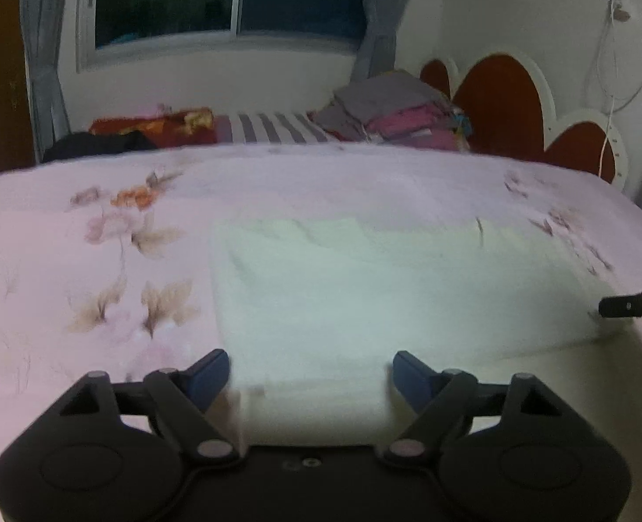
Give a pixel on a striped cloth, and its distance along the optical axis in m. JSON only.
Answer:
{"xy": [272, 127], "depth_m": 1.431}

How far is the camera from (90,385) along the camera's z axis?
0.076 metres

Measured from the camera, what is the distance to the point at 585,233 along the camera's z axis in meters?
0.394

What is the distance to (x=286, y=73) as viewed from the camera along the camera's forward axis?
5.202 feet

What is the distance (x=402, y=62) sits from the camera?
1.661m

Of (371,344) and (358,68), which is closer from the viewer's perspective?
(371,344)

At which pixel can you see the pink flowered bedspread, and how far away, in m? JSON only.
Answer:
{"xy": [79, 252], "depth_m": 0.219}

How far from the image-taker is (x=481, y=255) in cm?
28.9

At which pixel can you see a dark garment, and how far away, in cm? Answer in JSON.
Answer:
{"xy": [97, 147], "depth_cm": 77.3}

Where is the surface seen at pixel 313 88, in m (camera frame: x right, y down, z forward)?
(-0.038, -0.979, 1.674)

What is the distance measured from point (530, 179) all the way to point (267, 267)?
555 mm

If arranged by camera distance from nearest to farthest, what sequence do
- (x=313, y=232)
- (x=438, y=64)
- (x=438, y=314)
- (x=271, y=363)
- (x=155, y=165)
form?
(x=271, y=363)
(x=438, y=314)
(x=313, y=232)
(x=155, y=165)
(x=438, y=64)

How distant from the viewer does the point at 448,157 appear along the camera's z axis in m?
0.504

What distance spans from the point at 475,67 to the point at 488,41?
7.14 inches

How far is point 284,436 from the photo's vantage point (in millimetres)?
140

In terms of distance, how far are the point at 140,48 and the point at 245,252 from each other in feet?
5.718

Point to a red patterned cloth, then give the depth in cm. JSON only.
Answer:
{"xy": [154, 125], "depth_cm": 107.3}

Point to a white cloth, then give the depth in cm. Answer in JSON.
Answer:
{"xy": [342, 296], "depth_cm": 22.2}

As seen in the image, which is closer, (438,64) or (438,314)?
(438,314)

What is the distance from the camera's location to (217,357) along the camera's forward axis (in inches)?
4.96

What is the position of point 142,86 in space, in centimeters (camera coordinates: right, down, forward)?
(-93.4, -94.4, 136.4)

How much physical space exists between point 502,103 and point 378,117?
59.2 centimetres
